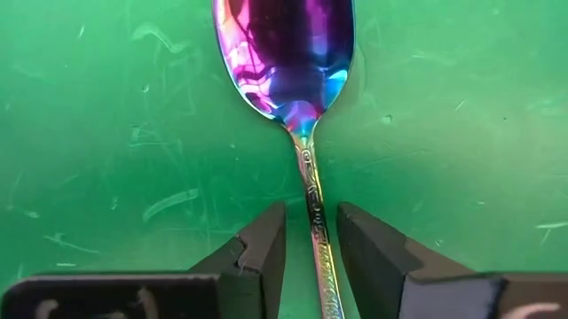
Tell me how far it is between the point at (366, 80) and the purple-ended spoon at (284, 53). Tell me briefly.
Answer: Looks like 3.2 cm.
